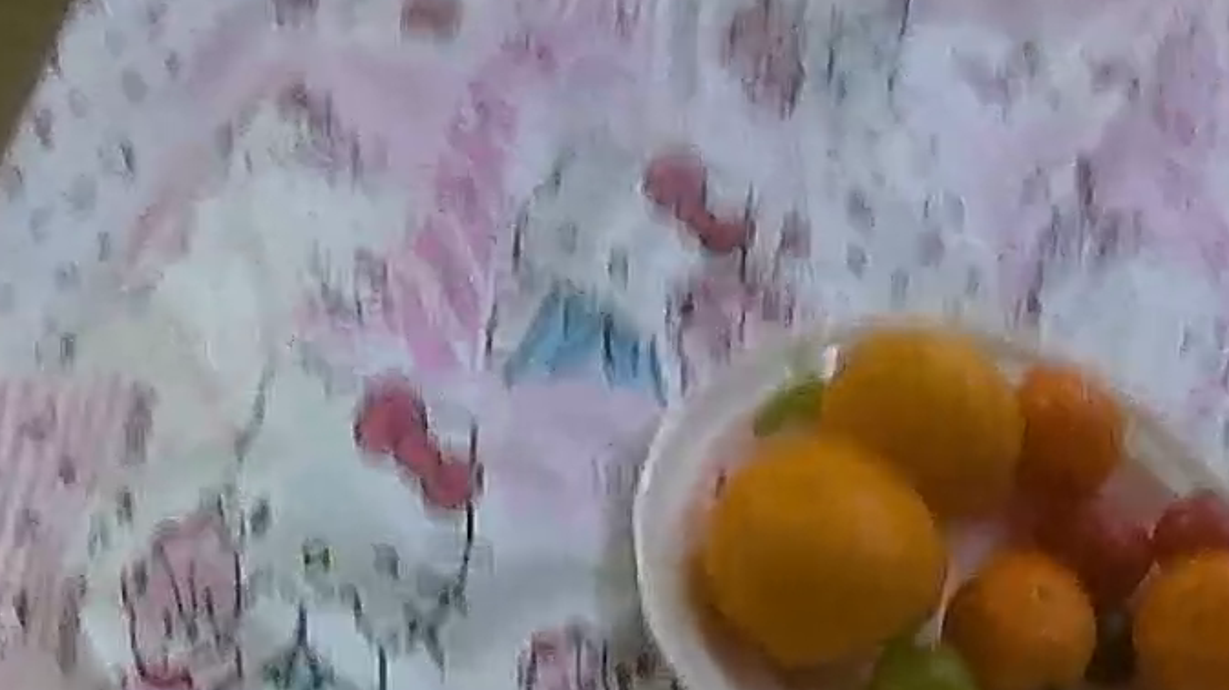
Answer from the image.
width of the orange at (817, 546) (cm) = 6.0
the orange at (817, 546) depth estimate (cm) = 27.7
